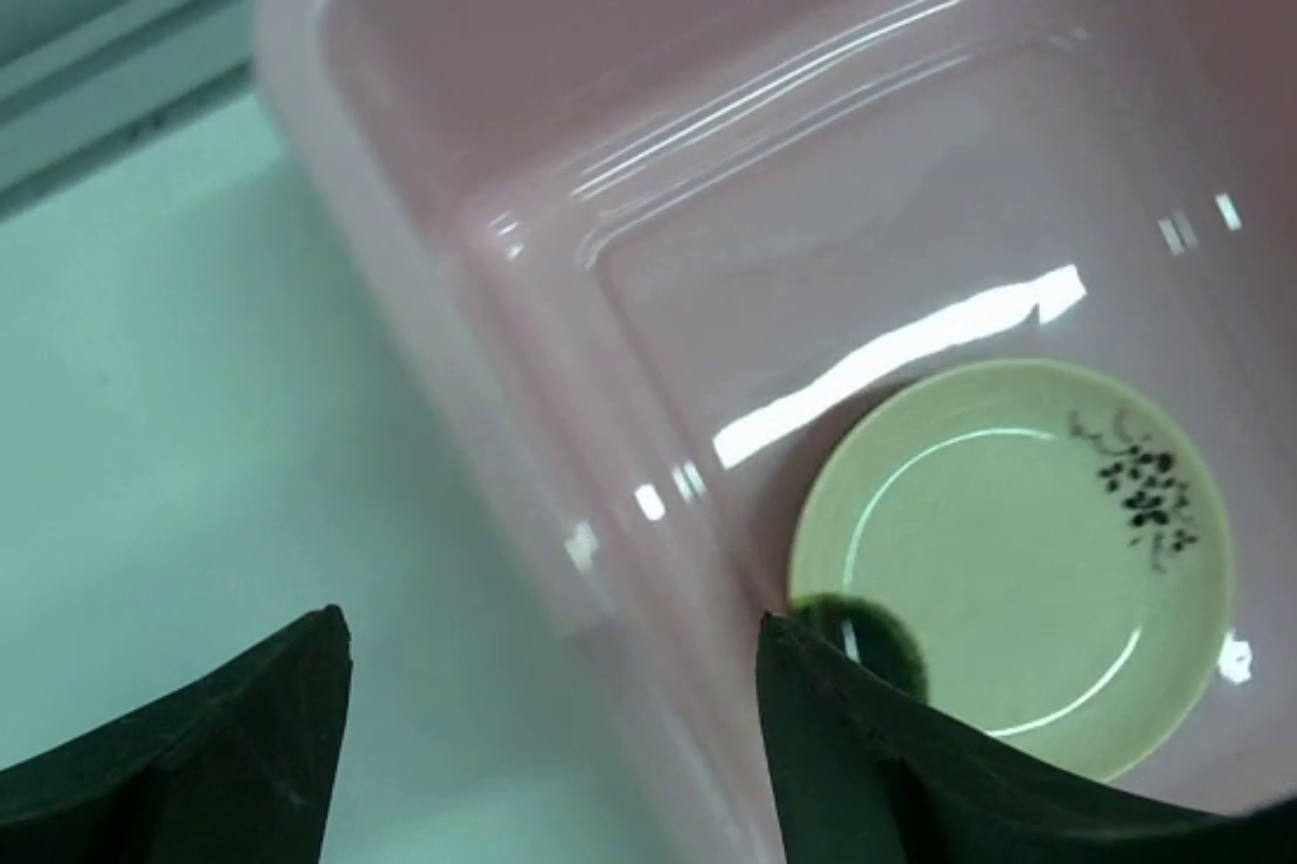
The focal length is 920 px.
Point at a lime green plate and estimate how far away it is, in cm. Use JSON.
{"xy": [1019, 520], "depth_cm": 31.7}
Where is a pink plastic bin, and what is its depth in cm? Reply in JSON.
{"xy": [670, 209], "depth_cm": 33.0}
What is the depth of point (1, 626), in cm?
33.9
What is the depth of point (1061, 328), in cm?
33.4
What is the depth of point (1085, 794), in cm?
7.4
